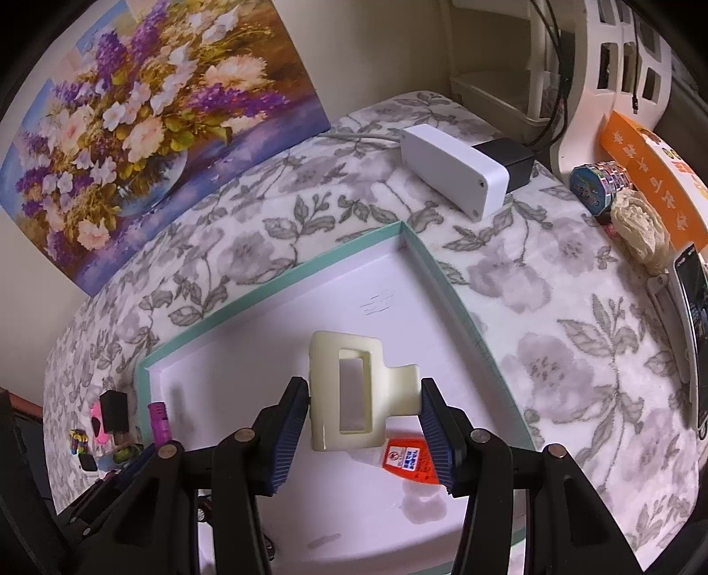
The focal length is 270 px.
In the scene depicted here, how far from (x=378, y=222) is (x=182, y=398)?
0.252 m

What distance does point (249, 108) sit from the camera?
269mm

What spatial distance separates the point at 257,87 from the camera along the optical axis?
9.77 inches

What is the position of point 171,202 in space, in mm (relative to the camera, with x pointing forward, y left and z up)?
(330, 296, 172)

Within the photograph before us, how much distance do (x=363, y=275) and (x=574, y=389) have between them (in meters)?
0.187

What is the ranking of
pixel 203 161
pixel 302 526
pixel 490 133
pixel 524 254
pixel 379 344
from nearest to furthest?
pixel 379 344 < pixel 302 526 < pixel 524 254 < pixel 490 133 < pixel 203 161

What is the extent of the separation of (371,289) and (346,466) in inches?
5.19

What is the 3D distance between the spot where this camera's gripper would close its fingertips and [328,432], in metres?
0.030

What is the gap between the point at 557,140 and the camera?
189mm

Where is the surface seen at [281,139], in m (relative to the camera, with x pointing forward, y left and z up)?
(0.322, 0.110, 0.245)

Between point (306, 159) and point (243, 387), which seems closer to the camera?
point (243, 387)

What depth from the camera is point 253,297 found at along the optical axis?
20.8 centimetres

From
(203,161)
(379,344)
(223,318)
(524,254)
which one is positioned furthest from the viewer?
(203,161)

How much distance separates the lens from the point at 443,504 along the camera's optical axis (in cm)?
13.7

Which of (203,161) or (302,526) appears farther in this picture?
(203,161)

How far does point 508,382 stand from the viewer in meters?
0.160

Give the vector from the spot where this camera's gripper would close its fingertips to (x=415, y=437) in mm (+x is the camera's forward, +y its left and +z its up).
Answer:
(31, -35, -45)

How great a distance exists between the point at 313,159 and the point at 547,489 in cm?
37.1

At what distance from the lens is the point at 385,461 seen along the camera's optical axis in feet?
0.463

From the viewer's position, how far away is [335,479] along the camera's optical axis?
16.0 centimetres

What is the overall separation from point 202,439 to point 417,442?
18.4 cm

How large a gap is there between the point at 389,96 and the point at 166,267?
45.2 cm

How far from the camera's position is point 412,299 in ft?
0.653

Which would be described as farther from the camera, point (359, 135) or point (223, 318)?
point (359, 135)

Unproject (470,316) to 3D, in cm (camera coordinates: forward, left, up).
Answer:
(15.3, -6.7, -0.3)

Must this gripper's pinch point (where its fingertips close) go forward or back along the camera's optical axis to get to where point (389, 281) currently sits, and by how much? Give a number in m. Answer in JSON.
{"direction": "forward", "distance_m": 0.080}

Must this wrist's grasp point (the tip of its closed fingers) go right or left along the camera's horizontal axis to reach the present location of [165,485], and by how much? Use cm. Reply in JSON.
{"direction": "left", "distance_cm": 5.3}
